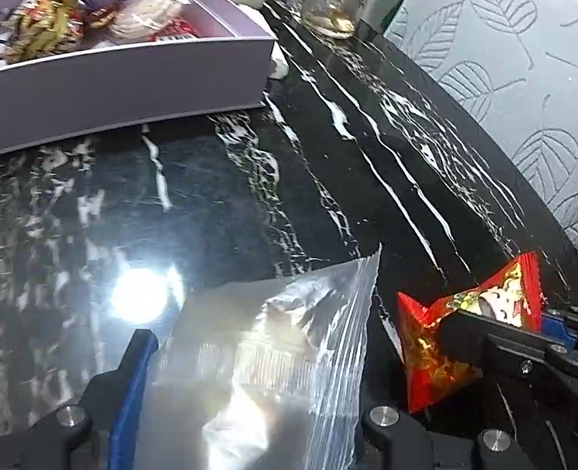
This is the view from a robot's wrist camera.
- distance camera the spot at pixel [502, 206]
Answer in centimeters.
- 30.5 centimeters.
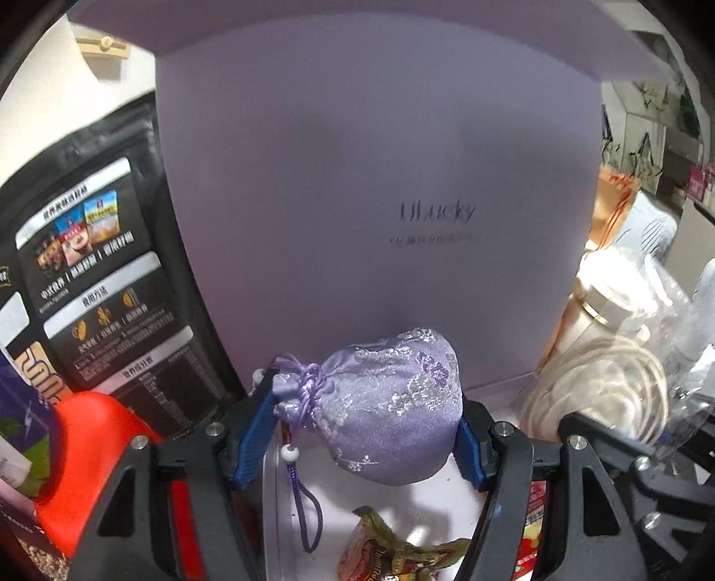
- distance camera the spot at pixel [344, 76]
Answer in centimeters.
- 7.2 centimeters.
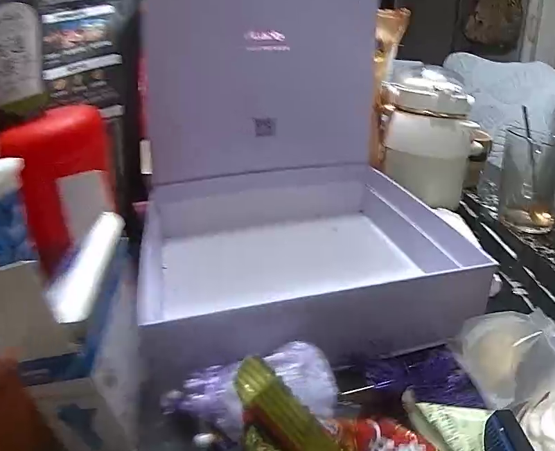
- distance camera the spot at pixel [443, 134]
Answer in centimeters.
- 39.9 centimeters.
